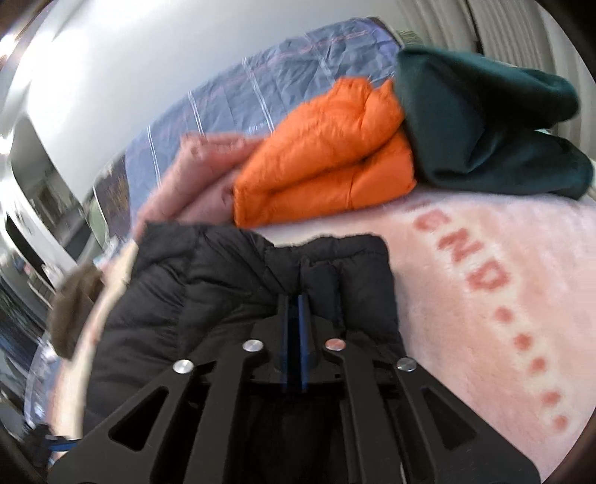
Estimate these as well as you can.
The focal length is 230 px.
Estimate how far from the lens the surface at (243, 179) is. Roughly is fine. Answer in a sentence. Seen from the camera, the surface at (243, 179) lies at a depth of 0.24 metres.
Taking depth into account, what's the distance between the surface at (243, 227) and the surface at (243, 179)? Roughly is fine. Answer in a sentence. The Euclidean distance from the surface at (243, 227) to the surface at (243, 179) measures 0.06 metres.
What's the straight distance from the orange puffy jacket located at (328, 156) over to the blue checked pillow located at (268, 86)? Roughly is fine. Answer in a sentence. The straight-line distance between the orange puffy jacket located at (328, 156) and the blue checked pillow located at (268, 86) is 0.86 metres.
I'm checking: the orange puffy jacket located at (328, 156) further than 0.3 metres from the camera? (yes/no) no
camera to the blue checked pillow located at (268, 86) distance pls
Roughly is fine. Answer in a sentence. Measured from the camera, the blue checked pillow located at (268, 86) is 0.81 metres away.
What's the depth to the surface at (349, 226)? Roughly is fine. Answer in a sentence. In camera coordinates, the surface at (349, 226) has a depth of 0.21 metres.
